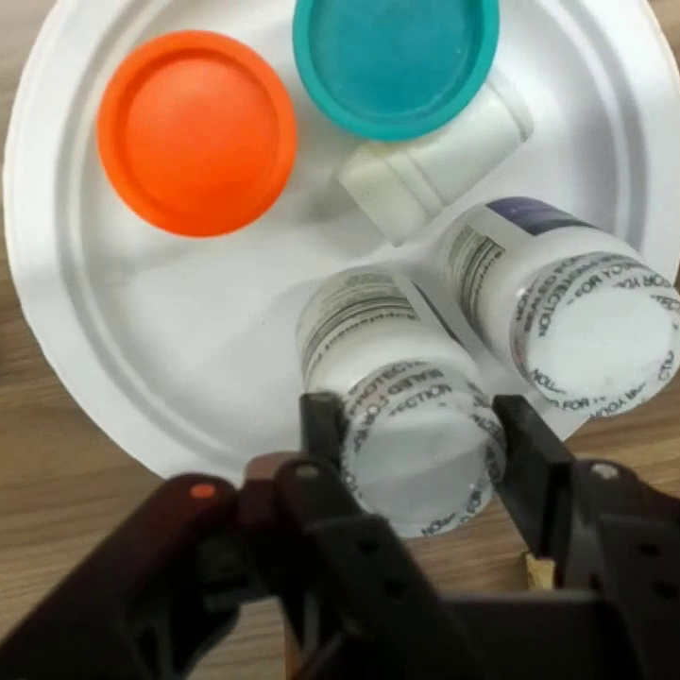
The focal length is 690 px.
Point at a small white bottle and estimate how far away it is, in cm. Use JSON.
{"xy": [437, 169], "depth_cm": 20.1}
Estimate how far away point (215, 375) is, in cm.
26.0
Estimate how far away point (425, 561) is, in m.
0.296
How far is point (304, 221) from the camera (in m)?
0.239
